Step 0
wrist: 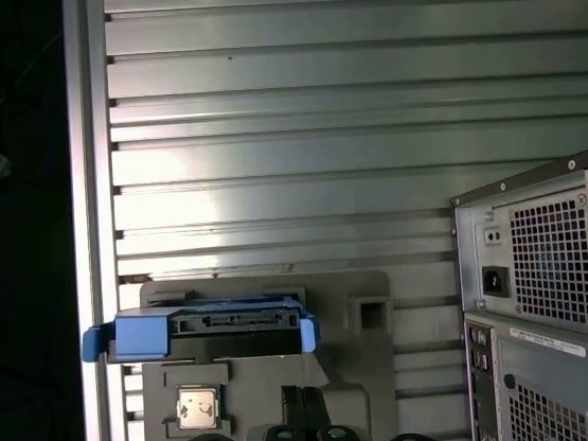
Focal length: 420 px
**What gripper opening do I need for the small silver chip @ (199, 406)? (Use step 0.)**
3.4 centimeters

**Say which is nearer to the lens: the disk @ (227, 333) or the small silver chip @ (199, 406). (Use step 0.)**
The disk

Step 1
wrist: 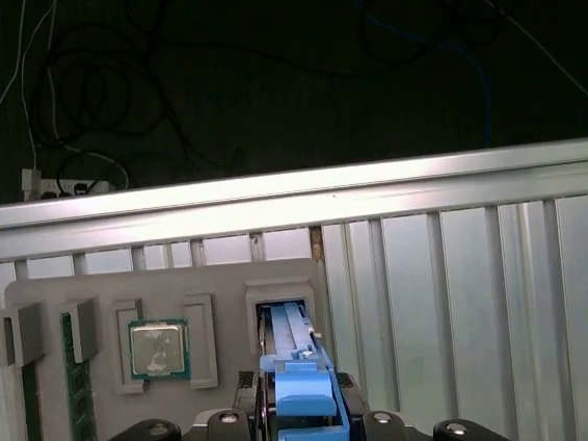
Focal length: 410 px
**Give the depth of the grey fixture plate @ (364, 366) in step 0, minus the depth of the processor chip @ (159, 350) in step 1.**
11.0 centimeters

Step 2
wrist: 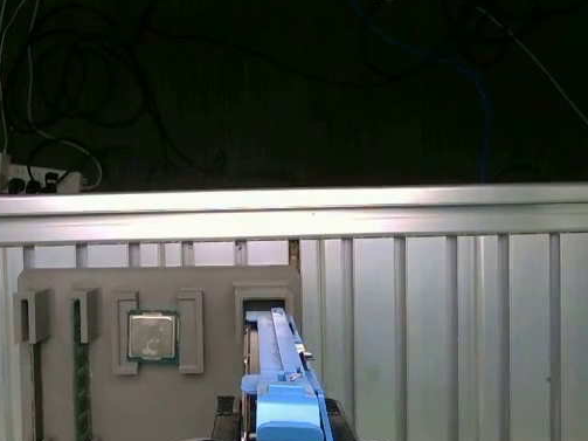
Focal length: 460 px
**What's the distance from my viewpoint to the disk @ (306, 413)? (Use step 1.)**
11.6 centimeters

